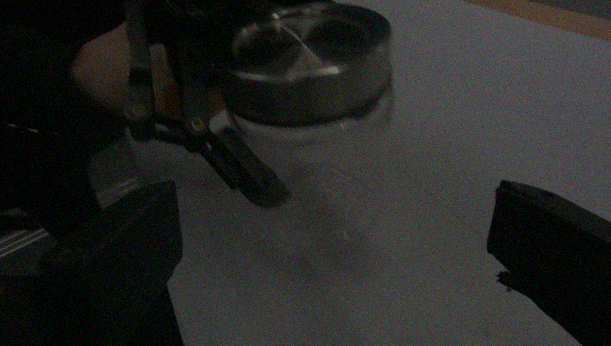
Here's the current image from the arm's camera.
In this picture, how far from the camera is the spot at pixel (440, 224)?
About 226mm.
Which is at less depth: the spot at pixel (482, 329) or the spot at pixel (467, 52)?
The spot at pixel (482, 329).
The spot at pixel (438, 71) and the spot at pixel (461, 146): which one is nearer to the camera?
The spot at pixel (461, 146).
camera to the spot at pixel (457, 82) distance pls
About 335mm.
